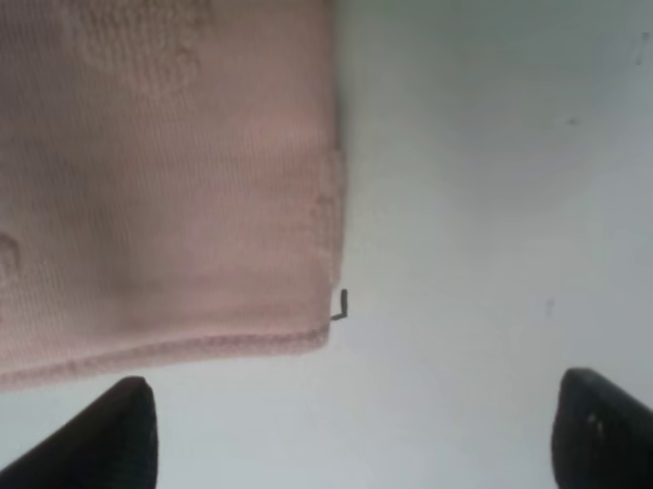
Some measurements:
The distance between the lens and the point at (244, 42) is 121 millimeters.
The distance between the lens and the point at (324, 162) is 133 millimeters.
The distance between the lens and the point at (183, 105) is 125 millimeters.
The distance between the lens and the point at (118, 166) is 130 millimeters.
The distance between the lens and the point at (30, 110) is 120 millimeters.
